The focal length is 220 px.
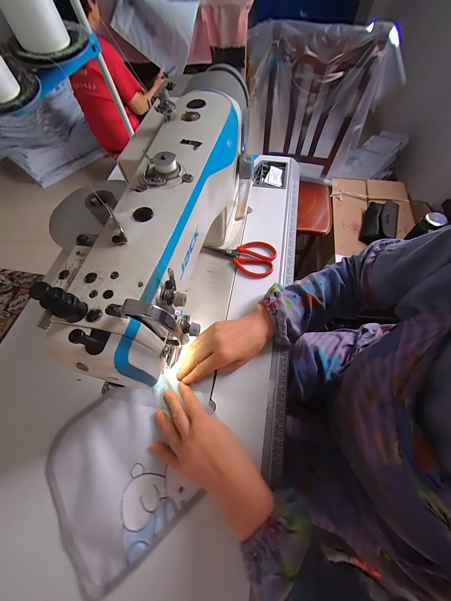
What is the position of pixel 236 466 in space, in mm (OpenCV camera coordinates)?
(14, 207, 268)

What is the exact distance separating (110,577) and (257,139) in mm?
1541

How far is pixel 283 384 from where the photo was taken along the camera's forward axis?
1.219ft

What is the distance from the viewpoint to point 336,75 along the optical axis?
0.769m

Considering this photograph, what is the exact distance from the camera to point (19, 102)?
1.043 ft

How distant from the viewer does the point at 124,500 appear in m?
0.294

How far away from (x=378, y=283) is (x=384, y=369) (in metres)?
0.136

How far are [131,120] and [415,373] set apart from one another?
1814 mm

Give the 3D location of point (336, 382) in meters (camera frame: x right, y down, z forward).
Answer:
(0.226, 0.167, 0.437)

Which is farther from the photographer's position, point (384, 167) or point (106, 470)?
point (384, 167)

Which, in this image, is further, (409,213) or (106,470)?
(409,213)

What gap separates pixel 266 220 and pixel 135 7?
76.22 inches

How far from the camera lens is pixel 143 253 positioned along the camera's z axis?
0.205 meters

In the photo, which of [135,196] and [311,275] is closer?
[135,196]

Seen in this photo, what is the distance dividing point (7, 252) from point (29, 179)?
0.966 m

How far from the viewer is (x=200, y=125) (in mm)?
300

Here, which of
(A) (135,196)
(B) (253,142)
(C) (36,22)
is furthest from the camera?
(B) (253,142)

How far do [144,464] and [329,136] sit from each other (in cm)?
142.6

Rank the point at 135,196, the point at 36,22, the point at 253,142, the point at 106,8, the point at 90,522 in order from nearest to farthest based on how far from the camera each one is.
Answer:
the point at 135,196, the point at 90,522, the point at 36,22, the point at 253,142, the point at 106,8

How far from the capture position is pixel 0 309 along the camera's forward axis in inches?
17.37

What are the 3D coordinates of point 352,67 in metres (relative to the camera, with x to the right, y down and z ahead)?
(0.438, -0.804, 0.742)

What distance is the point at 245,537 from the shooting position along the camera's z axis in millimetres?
239

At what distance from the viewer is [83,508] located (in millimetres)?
291
